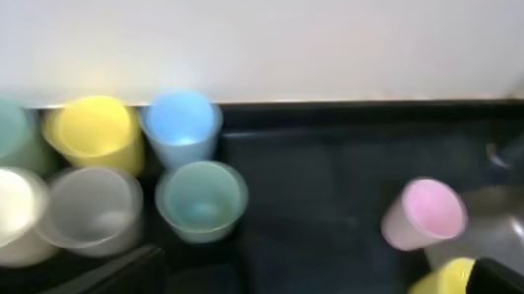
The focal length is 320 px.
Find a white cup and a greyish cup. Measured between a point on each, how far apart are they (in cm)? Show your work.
White cup: at (12, 212), depth ≈ 25.6 cm
Greyish cup: at (92, 206), depth ≈ 29.4 cm
Gap across the image ≈ 4.1 cm
Depth gap = 29.4 - 25.6 = 3.8 cm
Total distance = √(gap across the image² + depth gap²) = √(4.1² + 3.8²) = 5.6 cm
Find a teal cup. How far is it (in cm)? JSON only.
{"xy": [201, 197], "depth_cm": 31.8}
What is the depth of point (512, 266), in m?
0.467
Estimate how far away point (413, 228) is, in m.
0.359
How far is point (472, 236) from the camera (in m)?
0.477
